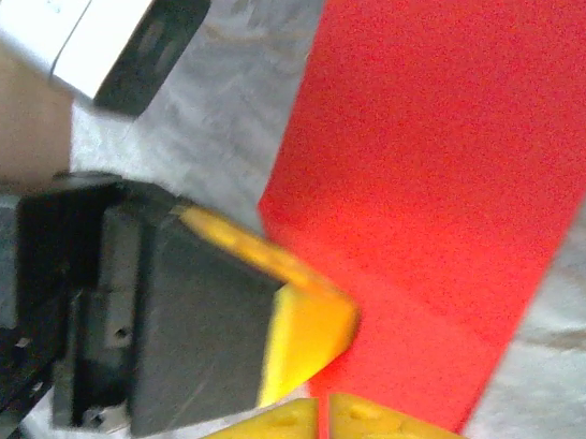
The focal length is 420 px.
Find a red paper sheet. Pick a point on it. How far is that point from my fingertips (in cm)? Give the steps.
Where the fingertips would meet: pixel (324, 415), depth ≈ 9.3 cm
Red paper sheet: pixel (453, 127), depth ≈ 12.0 cm
Ahead = object depth − fingertip depth = 12.0 − 9.3 = 2.7 cm
Right of the fingertips ≈ 3.7 cm
Down from the fingertips ≈ -7.3 cm
Straight-line distance = √(ahead² + right² + down²) = √(2.7² + 3.7² + (-7.3)²) = 8.6 cm
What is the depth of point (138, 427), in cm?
10.8
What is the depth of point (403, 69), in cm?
12.8
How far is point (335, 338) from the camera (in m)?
0.130
